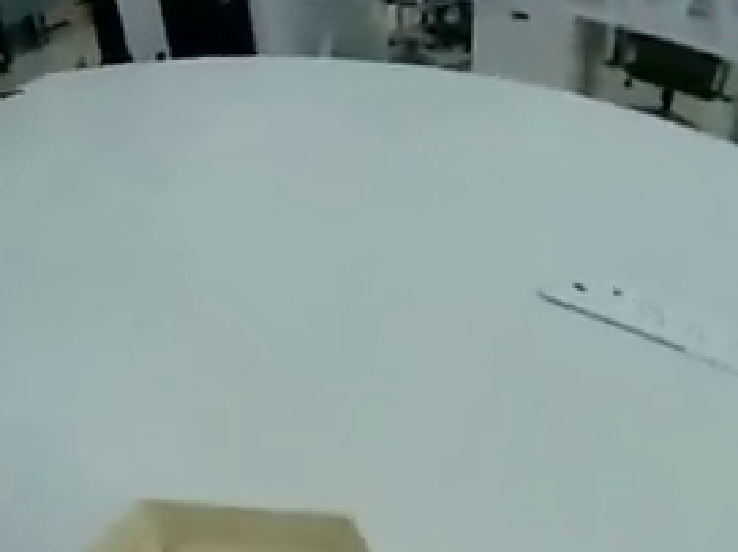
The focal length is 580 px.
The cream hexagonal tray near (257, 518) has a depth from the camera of 25.5cm.
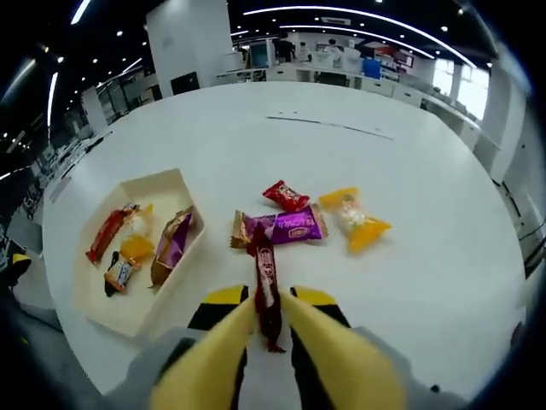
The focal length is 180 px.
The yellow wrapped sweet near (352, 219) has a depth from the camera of 15.4cm.
